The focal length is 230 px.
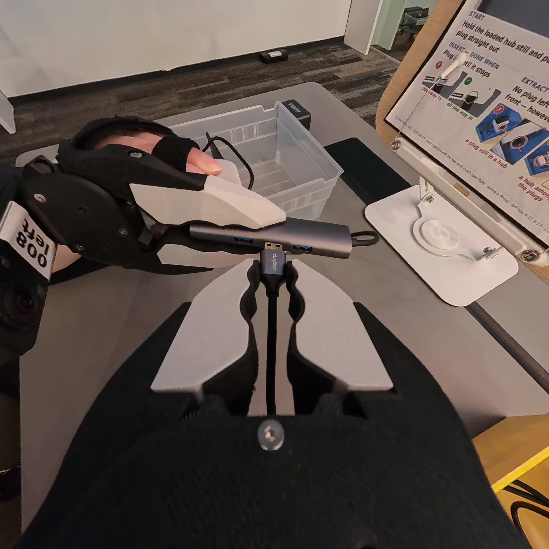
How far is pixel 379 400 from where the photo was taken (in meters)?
0.061

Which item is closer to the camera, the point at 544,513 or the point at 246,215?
the point at 246,215

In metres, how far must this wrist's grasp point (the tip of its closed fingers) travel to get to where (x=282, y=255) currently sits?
0.009

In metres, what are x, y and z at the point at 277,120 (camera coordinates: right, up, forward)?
(0.006, 0.291, 0.436)

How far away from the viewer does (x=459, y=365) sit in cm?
30.5

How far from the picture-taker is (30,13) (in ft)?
5.243

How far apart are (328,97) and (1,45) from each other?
259.9 cm

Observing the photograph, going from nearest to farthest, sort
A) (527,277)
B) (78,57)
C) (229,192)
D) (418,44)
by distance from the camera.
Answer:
1. (229,192)
2. (418,44)
3. (527,277)
4. (78,57)

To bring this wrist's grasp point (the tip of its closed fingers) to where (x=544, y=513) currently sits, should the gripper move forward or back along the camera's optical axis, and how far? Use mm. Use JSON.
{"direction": "forward", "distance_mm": 61}

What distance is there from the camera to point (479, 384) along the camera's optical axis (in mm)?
294

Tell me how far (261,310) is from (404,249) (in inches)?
10.28

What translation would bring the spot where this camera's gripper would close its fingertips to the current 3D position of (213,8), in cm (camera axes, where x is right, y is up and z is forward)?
(-53.0, 231.1, 186.2)

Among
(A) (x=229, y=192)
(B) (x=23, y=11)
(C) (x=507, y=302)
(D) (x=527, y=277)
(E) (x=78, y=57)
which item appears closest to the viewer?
(A) (x=229, y=192)

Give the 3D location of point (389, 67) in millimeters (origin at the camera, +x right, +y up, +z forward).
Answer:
(1204, 2181, 2421)

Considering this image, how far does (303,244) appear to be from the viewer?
6.12 inches

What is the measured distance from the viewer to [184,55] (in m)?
2.153

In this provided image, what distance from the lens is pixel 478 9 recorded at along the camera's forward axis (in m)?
0.228

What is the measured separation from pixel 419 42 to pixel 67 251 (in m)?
0.474

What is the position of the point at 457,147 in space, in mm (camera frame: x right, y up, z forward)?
(205, 143, 258)

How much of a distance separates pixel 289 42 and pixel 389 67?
3.572 ft

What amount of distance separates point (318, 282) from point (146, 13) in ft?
9.608

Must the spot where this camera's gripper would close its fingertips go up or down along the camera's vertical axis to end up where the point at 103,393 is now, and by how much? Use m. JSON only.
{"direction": "down", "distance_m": 0.039}

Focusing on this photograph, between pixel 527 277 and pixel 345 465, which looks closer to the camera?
pixel 345 465

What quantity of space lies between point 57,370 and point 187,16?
9.559ft

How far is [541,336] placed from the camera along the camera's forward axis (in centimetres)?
32.5

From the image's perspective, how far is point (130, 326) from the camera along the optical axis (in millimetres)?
320

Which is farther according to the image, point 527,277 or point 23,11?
point 23,11
